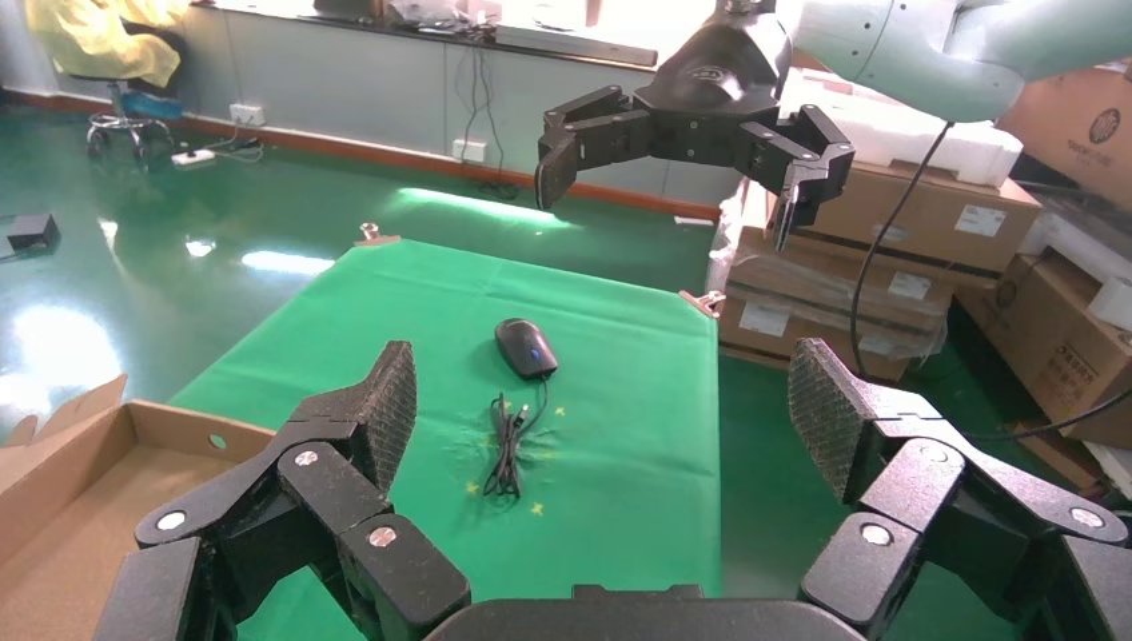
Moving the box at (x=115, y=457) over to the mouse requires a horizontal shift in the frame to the right.
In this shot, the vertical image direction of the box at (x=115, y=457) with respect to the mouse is down.
